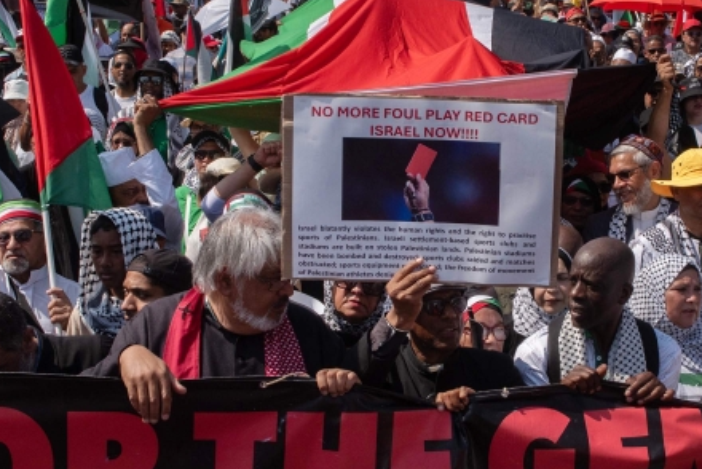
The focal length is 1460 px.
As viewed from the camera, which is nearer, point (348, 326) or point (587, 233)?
point (348, 326)

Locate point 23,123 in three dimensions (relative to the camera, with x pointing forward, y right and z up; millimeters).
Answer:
(8143, -1788, 608)

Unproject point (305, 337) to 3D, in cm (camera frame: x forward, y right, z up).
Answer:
(412, -13, -29)

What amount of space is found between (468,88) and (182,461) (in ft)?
6.21

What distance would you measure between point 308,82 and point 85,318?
7.59 ft

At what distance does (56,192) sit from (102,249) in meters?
0.28

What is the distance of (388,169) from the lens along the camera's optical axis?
12.2 feet

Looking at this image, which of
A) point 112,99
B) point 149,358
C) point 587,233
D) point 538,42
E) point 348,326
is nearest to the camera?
point 149,358

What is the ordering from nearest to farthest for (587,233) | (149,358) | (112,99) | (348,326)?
(149,358) → (348,326) → (587,233) → (112,99)

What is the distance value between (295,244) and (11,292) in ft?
7.58

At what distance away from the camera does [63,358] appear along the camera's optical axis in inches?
180

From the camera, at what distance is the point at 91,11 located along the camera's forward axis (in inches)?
437

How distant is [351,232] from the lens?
146 inches

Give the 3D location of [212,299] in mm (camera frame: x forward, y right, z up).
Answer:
(4059, -378, -178)

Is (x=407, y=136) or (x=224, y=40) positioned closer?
(x=407, y=136)

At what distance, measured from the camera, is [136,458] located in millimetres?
3708

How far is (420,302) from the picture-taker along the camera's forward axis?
3.73 meters

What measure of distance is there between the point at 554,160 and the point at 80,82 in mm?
6023

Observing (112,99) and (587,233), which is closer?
(587,233)

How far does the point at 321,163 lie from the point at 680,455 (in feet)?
3.98

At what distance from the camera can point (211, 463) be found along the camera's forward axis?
12.2 feet

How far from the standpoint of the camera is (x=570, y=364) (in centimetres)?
432

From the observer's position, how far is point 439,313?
395cm
